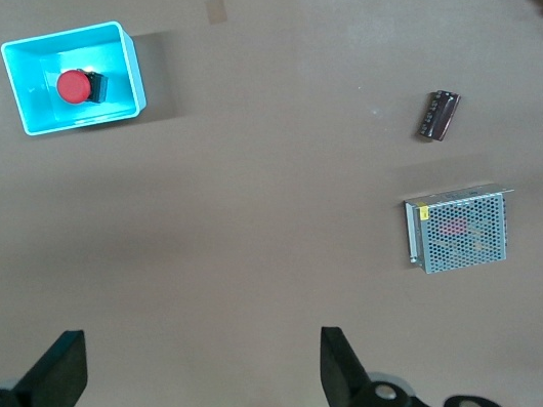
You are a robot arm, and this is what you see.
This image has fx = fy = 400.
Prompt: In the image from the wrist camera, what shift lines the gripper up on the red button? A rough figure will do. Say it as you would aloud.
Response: Seventeen centimetres left and fifteen centimetres up

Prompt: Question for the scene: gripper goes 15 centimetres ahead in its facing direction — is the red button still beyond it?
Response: Yep

